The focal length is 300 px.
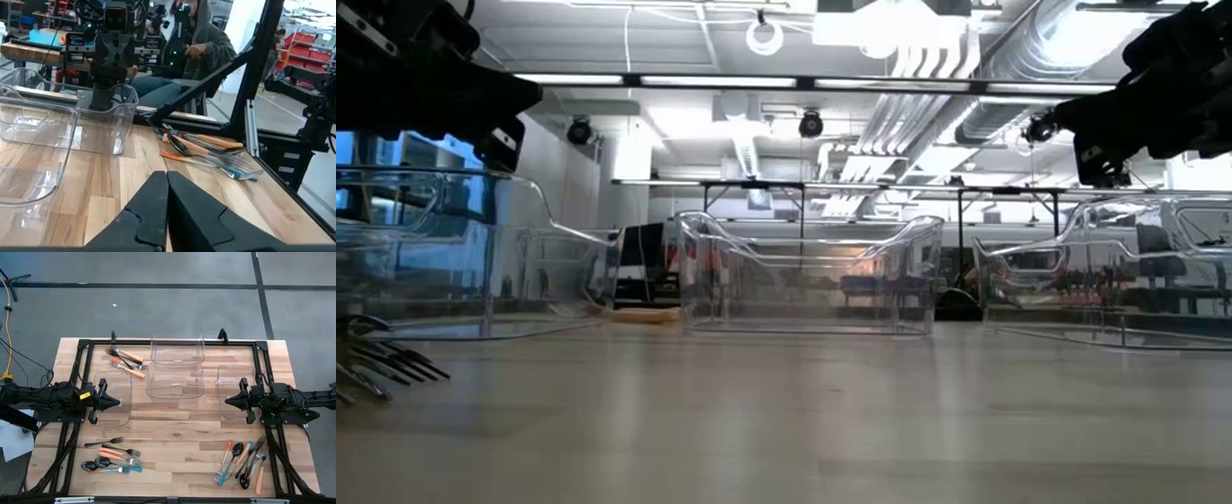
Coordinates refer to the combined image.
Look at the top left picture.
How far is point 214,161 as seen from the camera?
2.060ft

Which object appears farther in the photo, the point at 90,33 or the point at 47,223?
the point at 90,33

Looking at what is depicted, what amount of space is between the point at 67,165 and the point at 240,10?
5362 millimetres

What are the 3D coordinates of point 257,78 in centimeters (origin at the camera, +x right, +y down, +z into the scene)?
(22.3, -12.0, 77.8)

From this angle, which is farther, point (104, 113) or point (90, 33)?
point (104, 113)

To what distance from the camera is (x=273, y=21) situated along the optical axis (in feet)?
2.42

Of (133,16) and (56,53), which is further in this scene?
(56,53)

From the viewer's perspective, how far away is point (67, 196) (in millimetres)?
408

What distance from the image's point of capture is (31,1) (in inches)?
193.41

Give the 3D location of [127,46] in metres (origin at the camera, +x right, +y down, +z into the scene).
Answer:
(-0.080, -0.151, 0.568)

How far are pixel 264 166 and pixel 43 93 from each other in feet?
1.89

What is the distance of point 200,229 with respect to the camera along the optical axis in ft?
0.22

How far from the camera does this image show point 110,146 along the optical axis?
23.54 inches

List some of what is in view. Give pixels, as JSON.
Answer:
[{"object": "seated person", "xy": [193, 33]}]

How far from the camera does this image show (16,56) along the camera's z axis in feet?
5.30

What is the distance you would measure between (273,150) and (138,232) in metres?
0.84

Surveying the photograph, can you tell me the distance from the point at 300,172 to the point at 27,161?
734mm

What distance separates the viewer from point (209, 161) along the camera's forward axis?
62.4cm
